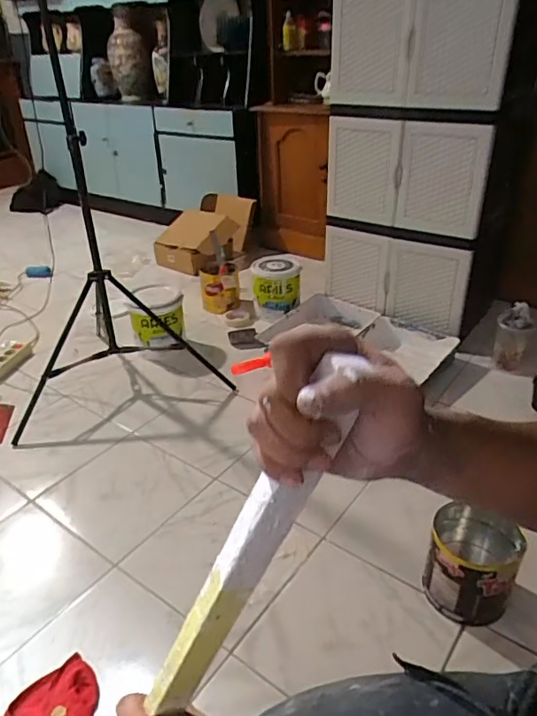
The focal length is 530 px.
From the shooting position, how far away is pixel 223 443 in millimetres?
1367

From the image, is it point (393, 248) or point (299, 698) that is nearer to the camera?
point (299, 698)

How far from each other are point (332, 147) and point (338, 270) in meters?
0.43

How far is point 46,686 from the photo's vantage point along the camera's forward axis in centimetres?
84.7

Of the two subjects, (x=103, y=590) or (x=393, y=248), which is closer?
(x=103, y=590)

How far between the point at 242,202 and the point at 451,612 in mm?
2163

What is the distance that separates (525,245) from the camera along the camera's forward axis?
2013 millimetres

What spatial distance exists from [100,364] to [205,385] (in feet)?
1.12

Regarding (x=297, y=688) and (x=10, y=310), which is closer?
(x=297, y=688)

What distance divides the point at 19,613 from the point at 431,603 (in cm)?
76.6

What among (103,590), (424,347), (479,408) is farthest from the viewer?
(424,347)

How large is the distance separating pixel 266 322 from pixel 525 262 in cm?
103.4

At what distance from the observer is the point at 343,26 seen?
1567 mm

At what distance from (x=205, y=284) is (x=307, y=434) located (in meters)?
1.75

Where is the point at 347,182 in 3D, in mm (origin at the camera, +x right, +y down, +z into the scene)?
(258, -573, 1726)

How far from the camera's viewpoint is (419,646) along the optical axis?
906 millimetres

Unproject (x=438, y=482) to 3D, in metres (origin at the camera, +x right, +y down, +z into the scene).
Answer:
(0.119, 0.088, 0.372)

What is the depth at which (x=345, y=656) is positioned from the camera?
900mm

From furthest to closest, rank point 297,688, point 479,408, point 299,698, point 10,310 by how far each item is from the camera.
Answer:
point 10,310 > point 479,408 > point 297,688 > point 299,698

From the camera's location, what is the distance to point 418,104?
4.805 feet

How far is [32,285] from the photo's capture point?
2263 millimetres

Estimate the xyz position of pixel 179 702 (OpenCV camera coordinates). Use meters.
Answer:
(-0.073, 0.283, 0.436)

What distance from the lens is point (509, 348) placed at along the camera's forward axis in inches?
66.01
